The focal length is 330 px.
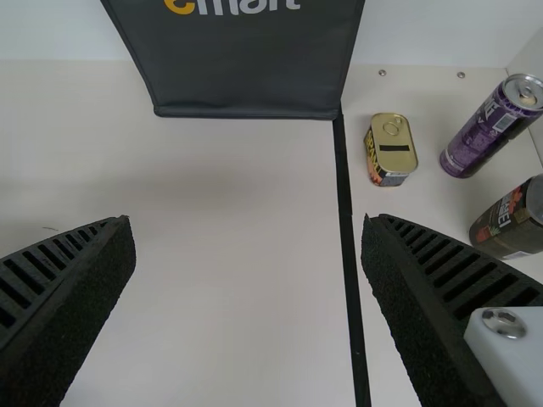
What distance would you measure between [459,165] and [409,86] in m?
0.182

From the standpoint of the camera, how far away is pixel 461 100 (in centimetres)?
56.5

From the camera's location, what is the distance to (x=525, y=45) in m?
0.553

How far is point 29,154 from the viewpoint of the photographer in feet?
1.656

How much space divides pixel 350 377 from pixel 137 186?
1.252 ft

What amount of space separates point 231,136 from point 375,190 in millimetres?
235

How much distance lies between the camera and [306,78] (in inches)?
18.54

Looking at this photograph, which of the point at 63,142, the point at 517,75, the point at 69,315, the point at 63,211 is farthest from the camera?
the point at 63,142

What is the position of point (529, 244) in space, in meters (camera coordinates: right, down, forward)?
(0.285, 0.046, 0.365)

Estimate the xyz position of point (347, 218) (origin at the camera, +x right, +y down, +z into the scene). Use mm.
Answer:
(106, 21, 469)

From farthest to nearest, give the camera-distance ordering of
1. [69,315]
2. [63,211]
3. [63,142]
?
[63,142], [63,211], [69,315]

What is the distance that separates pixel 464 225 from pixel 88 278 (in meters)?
0.498

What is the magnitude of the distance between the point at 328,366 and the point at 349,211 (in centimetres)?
20.4

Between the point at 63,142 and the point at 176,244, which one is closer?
the point at 176,244

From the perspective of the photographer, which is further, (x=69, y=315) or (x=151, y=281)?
(x=151, y=281)

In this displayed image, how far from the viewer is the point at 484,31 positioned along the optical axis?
53.4 cm

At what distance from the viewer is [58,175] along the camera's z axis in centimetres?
49.1

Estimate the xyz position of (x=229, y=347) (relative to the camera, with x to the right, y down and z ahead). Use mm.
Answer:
(-51, 172, 397)

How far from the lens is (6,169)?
1.622 ft

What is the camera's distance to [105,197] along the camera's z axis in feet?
1.565

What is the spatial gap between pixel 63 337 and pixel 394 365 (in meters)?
0.405

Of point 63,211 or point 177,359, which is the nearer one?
point 177,359

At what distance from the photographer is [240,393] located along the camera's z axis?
0.377 m
